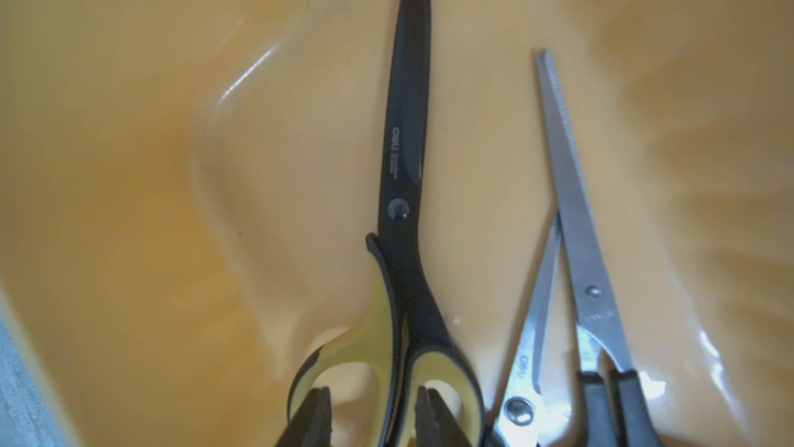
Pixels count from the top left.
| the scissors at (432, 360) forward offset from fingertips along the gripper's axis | 7 millimeters. |
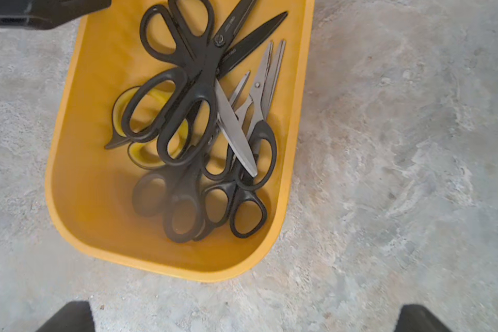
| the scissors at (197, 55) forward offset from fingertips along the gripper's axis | 230 millimeters. |
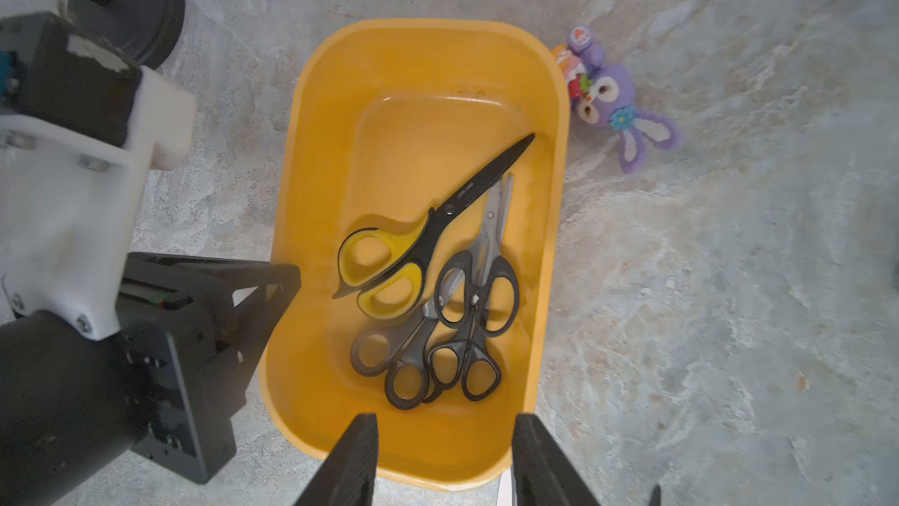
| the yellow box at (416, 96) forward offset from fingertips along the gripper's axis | 218 millimeters. |
